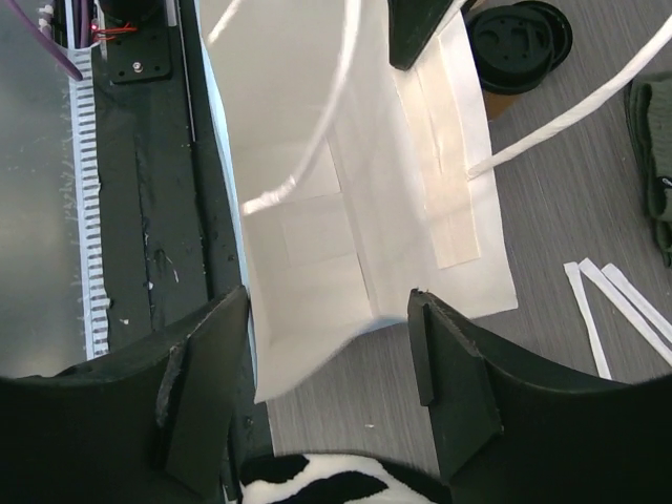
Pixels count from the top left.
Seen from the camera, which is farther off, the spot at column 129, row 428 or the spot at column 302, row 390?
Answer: The spot at column 302, row 390.
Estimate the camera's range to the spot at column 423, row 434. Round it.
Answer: 40 centimeters.
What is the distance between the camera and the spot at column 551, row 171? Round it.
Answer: 46 centimeters.
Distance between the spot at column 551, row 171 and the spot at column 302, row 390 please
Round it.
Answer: 36 centimeters.
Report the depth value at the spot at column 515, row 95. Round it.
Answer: 39 centimeters.
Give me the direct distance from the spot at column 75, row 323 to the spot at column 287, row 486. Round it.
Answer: 27 centimeters.
